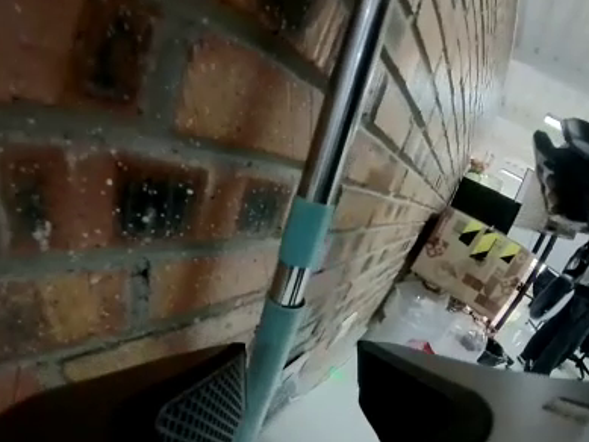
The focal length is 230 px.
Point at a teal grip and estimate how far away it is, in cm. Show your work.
Location: (303, 236)
Edges: (285, 229), (325, 239)
Size in pixels = √((325 − 285)² + (239 − 229)²) = 41 px
Actual size ≈ 2.4 cm
Depth = focal length × actual size / size in pixels = 230 × 2.4 / 41 = 13.5 cm
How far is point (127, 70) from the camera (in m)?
0.063
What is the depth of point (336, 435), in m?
0.664
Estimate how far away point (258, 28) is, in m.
0.090
